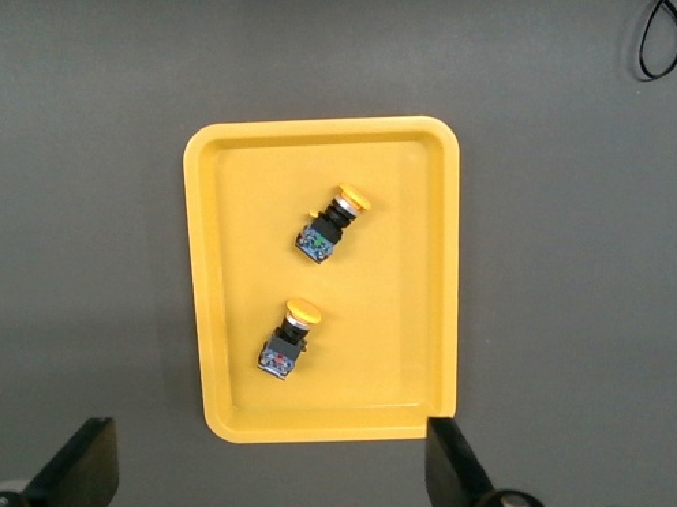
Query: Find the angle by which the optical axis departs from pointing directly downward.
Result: About 11 degrees
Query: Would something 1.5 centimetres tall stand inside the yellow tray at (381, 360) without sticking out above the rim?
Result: Yes
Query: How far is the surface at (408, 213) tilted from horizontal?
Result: About 0 degrees
